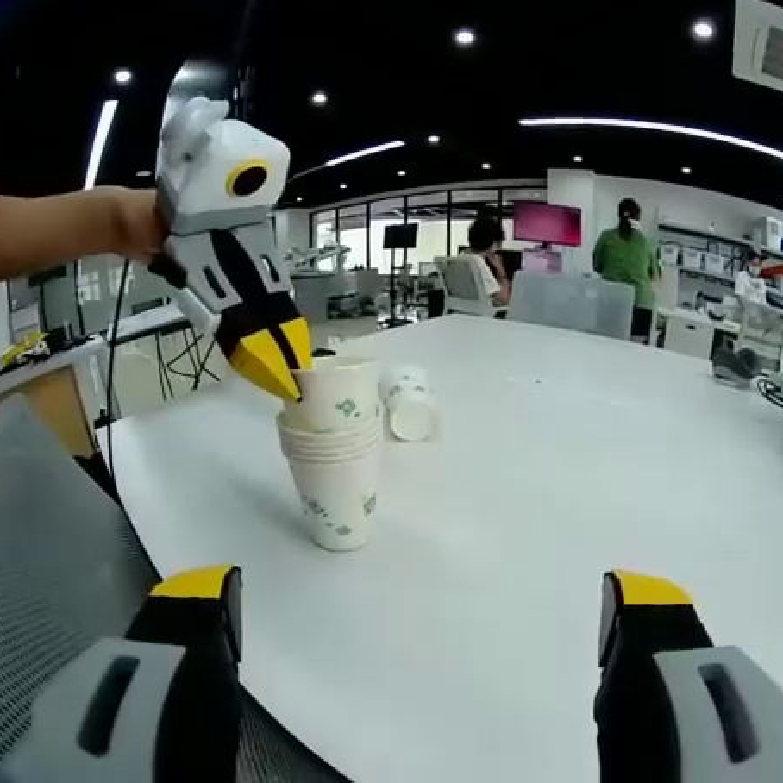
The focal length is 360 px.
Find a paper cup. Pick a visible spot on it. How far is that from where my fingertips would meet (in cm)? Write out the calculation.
Where the fingertips would meet: pixel (449, 547), depth ≈ 12.8 cm
Paper cup: pixel (338, 387), depth ≈ 21.2 cm
Ahead = object depth − fingertip depth = 21.2 − 12.8 = 8.4 cm
Right of the fingertips ≈ -5.9 cm
Down from the fingertips ≈ -6.3 cm
Straight-line distance = √(ahead² + right² + down²) = √(8.4² + (-5.9)² + (-6.3)²) = 12.0 cm
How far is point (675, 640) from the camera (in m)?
0.054
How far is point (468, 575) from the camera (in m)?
0.238
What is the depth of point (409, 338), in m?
0.947
